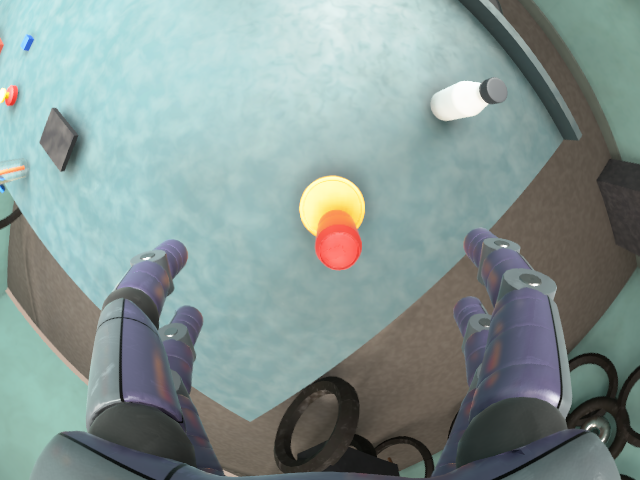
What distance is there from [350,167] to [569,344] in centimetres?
272.9

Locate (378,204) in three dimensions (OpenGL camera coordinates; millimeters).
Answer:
(106, 64, -494)

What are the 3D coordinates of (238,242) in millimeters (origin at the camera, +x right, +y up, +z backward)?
(-158, -5, -523)

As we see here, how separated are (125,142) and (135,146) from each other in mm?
31

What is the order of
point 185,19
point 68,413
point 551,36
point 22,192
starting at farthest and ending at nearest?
point 68,413 > point 551,36 > point 22,192 > point 185,19

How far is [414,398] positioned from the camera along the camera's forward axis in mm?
1796

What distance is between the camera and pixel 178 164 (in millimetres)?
476

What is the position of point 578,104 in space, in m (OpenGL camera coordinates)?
(1.666, 0.873, -1.082)

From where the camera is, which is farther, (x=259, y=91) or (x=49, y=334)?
(x=49, y=334)

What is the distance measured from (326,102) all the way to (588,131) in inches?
77.37

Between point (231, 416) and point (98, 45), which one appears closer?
point (98, 45)

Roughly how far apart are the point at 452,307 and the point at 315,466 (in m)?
1.194

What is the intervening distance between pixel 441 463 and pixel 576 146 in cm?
206.6

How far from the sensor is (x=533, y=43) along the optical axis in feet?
3.274

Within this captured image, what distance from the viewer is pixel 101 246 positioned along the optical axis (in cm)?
53.7

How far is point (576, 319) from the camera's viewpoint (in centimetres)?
158.4

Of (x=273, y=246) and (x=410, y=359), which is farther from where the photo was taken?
(x=410, y=359)

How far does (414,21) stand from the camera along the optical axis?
38.0cm

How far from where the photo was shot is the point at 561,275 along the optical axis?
145.5 cm

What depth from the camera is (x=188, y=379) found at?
0.108m

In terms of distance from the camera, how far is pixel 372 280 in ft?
1.778

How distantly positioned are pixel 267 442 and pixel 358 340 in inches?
88.33

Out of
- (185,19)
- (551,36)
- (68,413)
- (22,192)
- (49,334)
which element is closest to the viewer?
(185,19)
